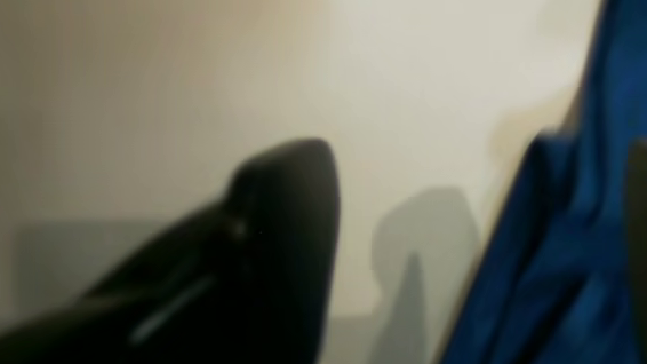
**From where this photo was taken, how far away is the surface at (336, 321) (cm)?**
The depth is 19.9 centimetres.

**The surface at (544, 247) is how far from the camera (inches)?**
Depth: 7.2 inches.

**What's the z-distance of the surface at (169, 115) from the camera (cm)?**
The depth is 21.5 centimetres.

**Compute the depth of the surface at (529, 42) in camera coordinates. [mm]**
Close to 185 millimetres.

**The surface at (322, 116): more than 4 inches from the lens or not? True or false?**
True

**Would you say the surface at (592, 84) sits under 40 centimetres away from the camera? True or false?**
True

